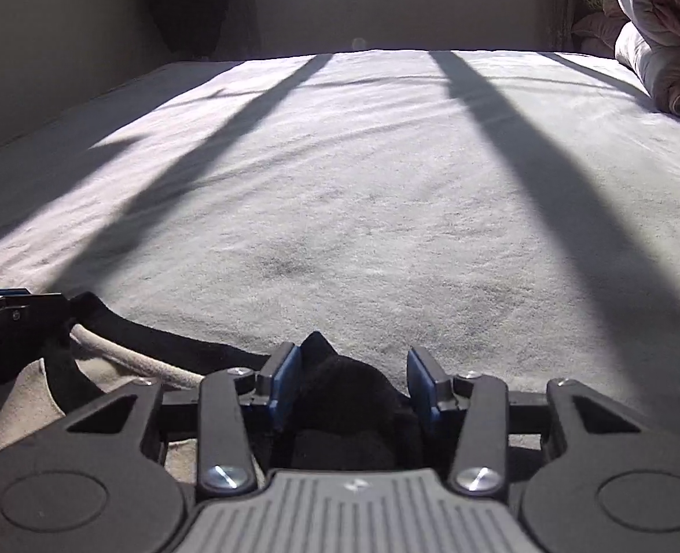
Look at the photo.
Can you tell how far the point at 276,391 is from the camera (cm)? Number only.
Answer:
10.2
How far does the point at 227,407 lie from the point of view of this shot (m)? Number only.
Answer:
0.081
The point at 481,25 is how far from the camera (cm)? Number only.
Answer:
181.0
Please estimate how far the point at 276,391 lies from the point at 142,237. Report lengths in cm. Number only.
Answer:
24.4
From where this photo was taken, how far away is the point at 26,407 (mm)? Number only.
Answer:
155
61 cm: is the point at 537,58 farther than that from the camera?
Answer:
Yes
